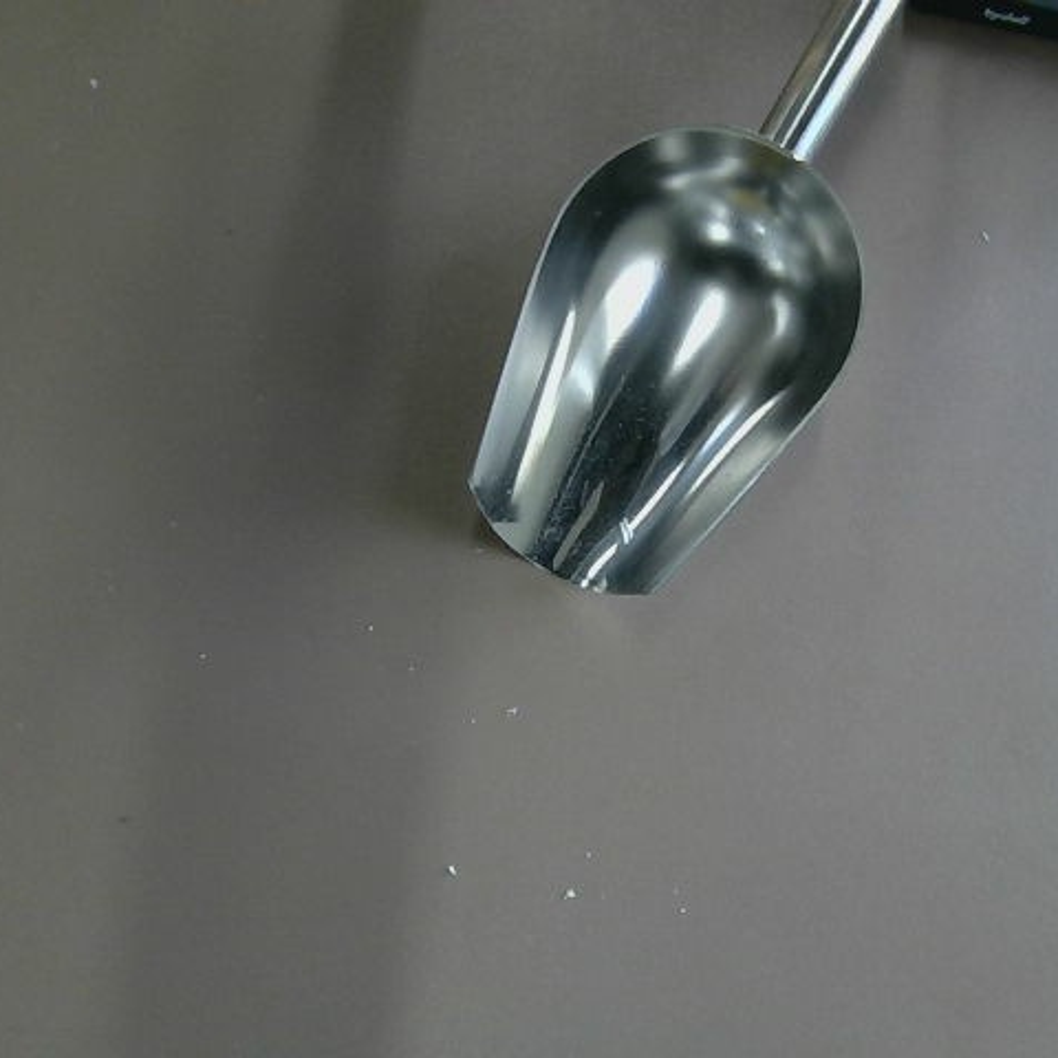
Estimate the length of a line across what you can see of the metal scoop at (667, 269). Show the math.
Real span ≈ 9.6 cm
Opposite edges: (549, 230), (854, 332)
Span in pixels = √((854 - 549)² + (332 - 230)²) = 322 px
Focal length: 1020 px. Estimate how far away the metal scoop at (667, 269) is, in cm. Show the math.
Depth = focal length · real span / span in pixels = 1020 · 9.6 / 322 = 30.4 cm
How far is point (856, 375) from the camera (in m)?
0.348
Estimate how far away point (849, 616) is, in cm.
34.6
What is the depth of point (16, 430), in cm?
32.8
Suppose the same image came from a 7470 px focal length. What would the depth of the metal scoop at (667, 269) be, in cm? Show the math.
Depth = focal length · real span / span in pixels = 7470 · 9.6 / 322 = 222.7 cm
